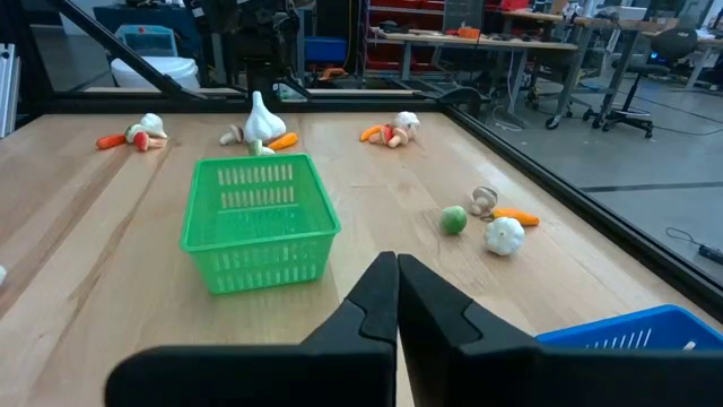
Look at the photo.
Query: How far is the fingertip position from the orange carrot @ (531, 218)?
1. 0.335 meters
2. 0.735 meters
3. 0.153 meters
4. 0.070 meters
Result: 1.
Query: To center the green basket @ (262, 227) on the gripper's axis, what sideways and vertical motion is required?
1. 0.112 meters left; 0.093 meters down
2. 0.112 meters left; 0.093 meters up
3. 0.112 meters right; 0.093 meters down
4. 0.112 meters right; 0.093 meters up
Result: 1.
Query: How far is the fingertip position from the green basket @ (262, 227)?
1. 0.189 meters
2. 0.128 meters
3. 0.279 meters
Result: 3.
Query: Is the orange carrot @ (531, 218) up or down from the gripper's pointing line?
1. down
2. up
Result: 1.
